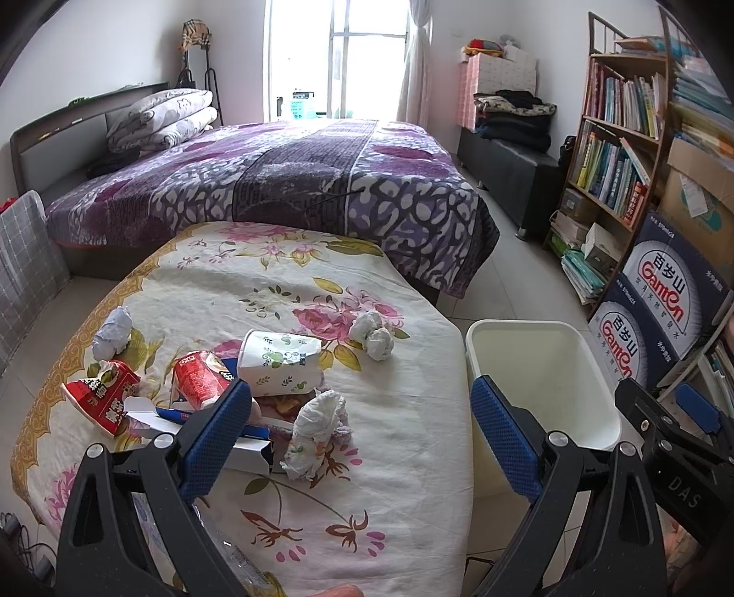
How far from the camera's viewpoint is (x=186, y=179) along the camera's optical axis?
598 millimetres

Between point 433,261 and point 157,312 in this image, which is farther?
point 433,261

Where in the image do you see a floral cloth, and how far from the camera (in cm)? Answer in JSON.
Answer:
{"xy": [367, 459], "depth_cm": 23.6}

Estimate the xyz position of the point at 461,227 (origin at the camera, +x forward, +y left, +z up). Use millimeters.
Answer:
(535, -203, 156)

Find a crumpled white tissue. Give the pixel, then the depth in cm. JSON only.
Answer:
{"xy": [317, 427], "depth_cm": 22.3}

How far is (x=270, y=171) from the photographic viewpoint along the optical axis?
58.0 cm

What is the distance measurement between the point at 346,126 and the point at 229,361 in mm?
1389

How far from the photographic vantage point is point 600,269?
71.1 cm

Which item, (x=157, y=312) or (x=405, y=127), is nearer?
(x=157, y=312)

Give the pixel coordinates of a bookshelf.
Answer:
[615, 137]

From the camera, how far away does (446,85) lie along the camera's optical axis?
5.813ft

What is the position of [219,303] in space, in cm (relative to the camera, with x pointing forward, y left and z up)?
(38.0, 20.8, 0.1)

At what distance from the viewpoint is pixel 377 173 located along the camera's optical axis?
0.568 meters

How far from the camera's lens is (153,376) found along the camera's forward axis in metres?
0.276

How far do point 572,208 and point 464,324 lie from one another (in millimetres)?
744

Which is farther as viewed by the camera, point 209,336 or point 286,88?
point 286,88

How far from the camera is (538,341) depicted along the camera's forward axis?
38.4 centimetres

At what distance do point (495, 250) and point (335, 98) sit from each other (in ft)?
6.773

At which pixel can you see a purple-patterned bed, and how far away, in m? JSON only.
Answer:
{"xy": [275, 183], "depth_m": 0.552}

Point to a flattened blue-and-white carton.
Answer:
(239, 436)

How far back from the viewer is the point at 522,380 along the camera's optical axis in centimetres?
42.6

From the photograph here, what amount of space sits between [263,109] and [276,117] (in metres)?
0.224
